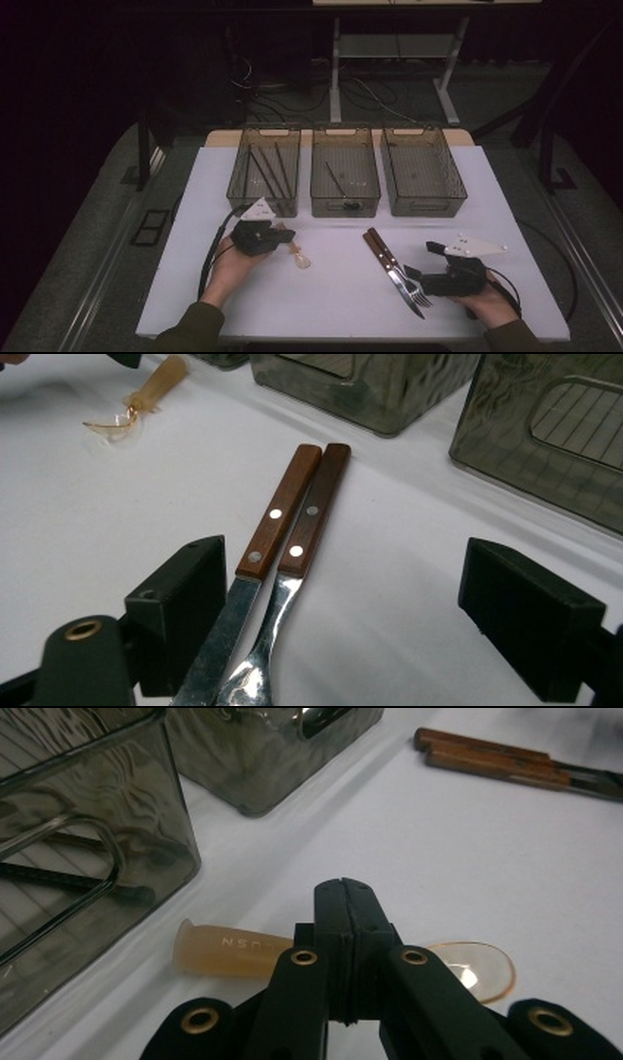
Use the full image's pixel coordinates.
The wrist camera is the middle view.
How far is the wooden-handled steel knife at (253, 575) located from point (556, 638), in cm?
Just about 11.1cm.
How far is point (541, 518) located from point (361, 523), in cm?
Just about 9.3cm.
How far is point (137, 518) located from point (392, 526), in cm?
Just about 14.5cm.
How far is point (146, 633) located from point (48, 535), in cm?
Just about 16.6cm.
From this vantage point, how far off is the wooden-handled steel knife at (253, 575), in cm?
It's about 14.5cm away.
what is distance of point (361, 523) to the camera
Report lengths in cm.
Maybe 17.0cm.
